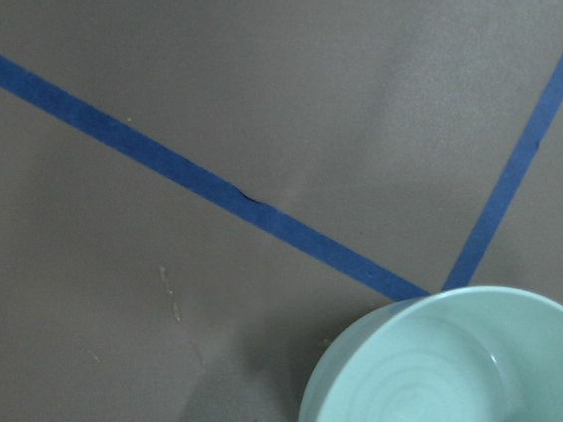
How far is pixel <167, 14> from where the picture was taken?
Somewhere near 6.8in.
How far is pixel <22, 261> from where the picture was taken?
Somewhere near 6.6in.
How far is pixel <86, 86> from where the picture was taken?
Somewhere near 6.6in.
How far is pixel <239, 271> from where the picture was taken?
Somewhere near 7.1in.
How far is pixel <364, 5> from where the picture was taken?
Somewhere near 7.2in.
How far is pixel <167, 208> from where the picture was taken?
Somewhere near 6.9in.
